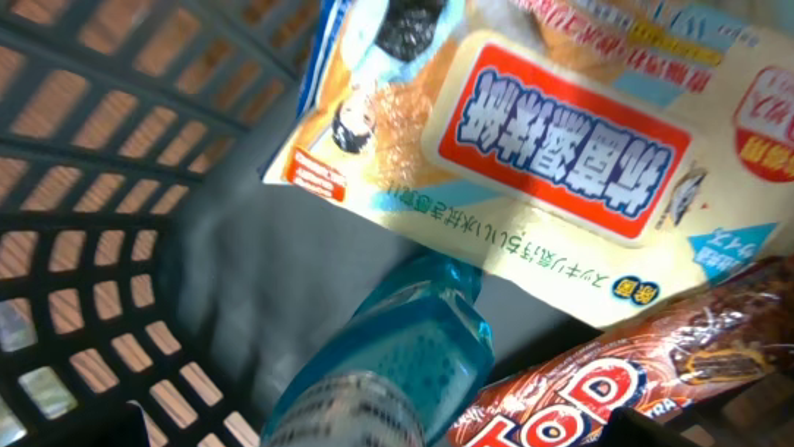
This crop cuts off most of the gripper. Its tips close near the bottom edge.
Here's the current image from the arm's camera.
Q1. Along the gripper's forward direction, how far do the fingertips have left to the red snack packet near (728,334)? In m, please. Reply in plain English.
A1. The along-axis distance from the fingertips to the red snack packet near (728,334) works out to 0.077 metres.

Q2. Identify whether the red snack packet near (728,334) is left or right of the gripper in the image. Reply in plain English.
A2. Horizontally, the red snack packet near (728,334) is offset from the gripper to the right.

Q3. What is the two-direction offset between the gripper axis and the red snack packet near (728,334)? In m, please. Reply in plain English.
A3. To line the gripper up with the red snack packet near (728,334) in its own frame, it should move 0.136 metres right and 0.029 metres down.

